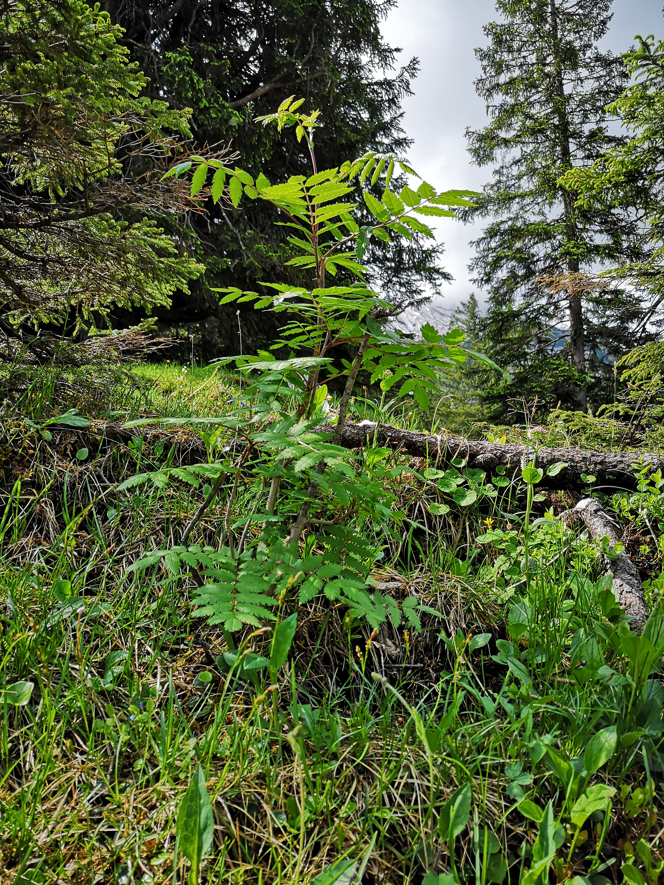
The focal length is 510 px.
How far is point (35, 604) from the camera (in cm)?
127.1
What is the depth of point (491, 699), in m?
1.210
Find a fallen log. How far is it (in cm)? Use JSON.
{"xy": [615, 564], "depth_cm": 152.2}
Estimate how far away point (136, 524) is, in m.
1.565
